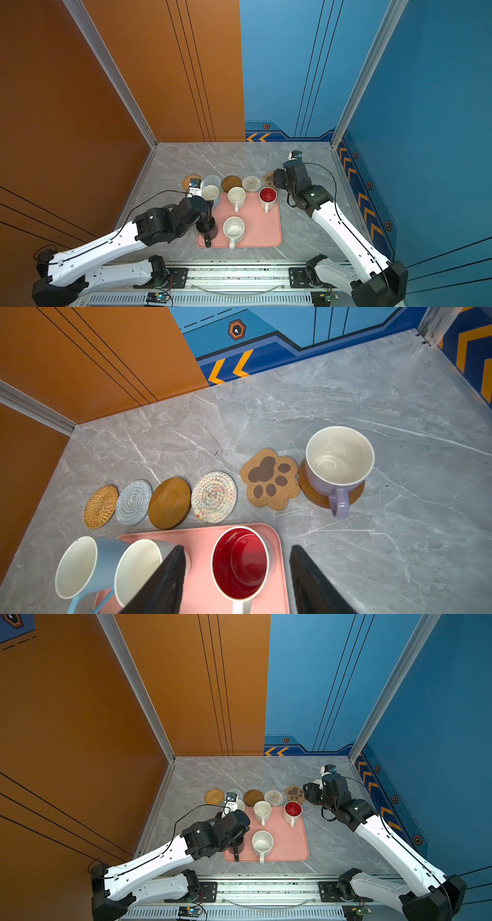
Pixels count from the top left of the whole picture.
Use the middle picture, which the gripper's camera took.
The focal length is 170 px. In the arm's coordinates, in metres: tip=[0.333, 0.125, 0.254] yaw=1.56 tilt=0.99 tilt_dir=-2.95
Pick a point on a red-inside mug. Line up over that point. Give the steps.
Red-inside mug: at (239, 562)
Going straight down, the gripper lands at: (280, 553)
Gap right in the picture: about -0.072 m
Gap up in the picture: about -0.013 m
Picture right, in the arm's axes = (cos(yaw), sin(yaw)) = (cos(1.56), sin(1.56)) = (0.011, 1.000)
Picture up, in the arm's axes = (-sin(yaw), cos(yaw)) = (-1.000, 0.011)
Move = gap right * picture right + gap up * picture up = -0.072 * (0.011, 1.000) + (-0.013) * (-1.000, 0.011) = (0.012, -0.072) m
Goal = tip + move = (0.333, 0.125) + (0.012, -0.072) = (0.345, 0.053) m
Length of the move = sqrt(0.012^2 + (-0.072)^2) = 0.073 m
Lined up before moving (within 0.02 m)? 0.073 >= 0.02, so no
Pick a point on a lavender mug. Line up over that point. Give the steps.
Lavender mug: at (339, 456)
Going straight down, the gripper lands at: (280, 553)
Gap right in the picture: about 0.123 m
Gap up in the picture: about 0.143 m
Picture right, in the arm's axes = (cos(yaw), sin(yaw)) = (cos(1.56), sin(1.56)) = (0.011, 1.000)
Picture up, in the arm's axes = (-sin(yaw), cos(yaw)) = (-1.000, 0.011)
Move = gap right * picture right + gap up * picture up = 0.123 * (0.011, 1.000) + 0.143 * (-1.000, 0.011) = (-0.142, 0.125) m
Goal = tip + move = (0.333, 0.125) + (-0.142, 0.125) = (0.191, 0.250) m
Length of the move = sqrt((-0.142)^2 + 0.125^2) = 0.189 m
Lined up before moving (within 0.02 m)? 0.189 >= 0.02, so no
